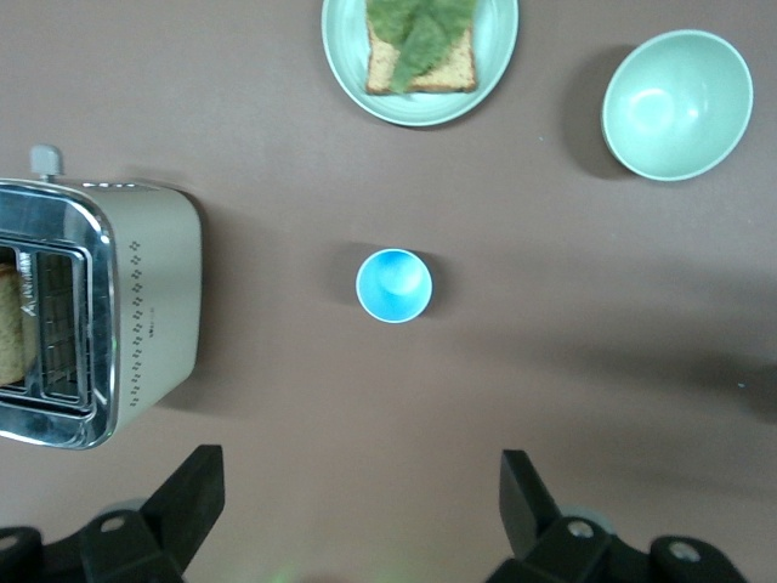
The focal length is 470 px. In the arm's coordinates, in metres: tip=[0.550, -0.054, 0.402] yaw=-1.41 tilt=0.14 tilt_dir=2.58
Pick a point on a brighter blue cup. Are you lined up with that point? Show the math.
Brighter blue cup: pixel (393, 284)
Spot straight below the gripper: (414, 285)
Error right in the picture ≈ -0.024 m
Error up in the picture ≈ 0.000 m
Picture right, in the arm's axes = (cos(yaw), sin(yaw)) = (cos(-1.41), sin(-1.41)) = (0.160, -0.987)
Picture up, in the arm's axes = (-sin(yaw), cos(yaw)) = (0.987, 0.160)
Move = error right × picture right + error up × picture up = -0.024 × (0.160, -0.987) + 0.000 × (0.987, 0.160) = (-0.004, 0.024) m
New position = tip + move = (0.550, -0.054) + (-0.004, 0.024) = (0.546, -0.030) m
Distance to move = √((-0.004)² + 0.024²) = 0.024 m
Lined up (within 0.02 m)? 0.024 ≥ 0.02, so no
